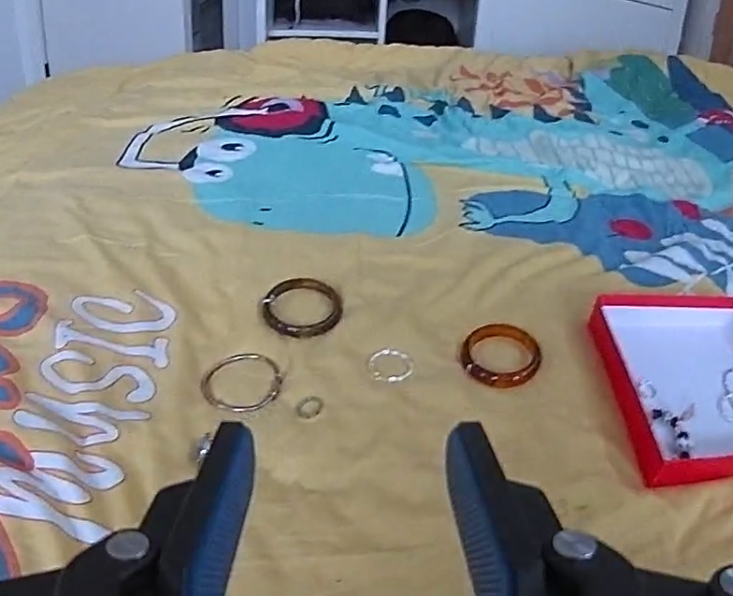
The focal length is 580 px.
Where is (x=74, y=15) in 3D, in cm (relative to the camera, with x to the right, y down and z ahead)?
(-116.7, -113.0, 188.6)

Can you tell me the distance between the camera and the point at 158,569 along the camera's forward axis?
7.3 cm

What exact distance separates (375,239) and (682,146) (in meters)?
0.693

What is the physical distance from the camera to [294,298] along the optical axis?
0.569 meters

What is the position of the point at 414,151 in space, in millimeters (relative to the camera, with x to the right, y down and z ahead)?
(74, -223, 853)

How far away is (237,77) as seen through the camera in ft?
3.623

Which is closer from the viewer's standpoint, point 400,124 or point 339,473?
point 339,473

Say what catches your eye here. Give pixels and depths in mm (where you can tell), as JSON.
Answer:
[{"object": "amber bangle", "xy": [502, 356]}, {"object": "thin clear ring", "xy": [390, 365]}, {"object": "silver hoop", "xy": [243, 382]}, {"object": "bedspread", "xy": [360, 592], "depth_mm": 334}, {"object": "dark brown bangle", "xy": [301, 304]}, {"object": "dark bead bracelet", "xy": [673, 419]}]

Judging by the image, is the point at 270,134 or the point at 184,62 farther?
the point at 184,62

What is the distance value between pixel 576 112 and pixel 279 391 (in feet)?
2.832

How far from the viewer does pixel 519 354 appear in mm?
526

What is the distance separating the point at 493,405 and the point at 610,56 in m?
1.129

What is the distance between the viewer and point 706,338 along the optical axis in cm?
54.6

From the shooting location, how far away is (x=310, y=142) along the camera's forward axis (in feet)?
2.827

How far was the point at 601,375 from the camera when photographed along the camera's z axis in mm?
502

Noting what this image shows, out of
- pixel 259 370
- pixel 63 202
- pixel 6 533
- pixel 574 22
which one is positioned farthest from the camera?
pixel 574 22

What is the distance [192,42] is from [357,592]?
195.4cm

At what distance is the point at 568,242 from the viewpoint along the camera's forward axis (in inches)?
26.25
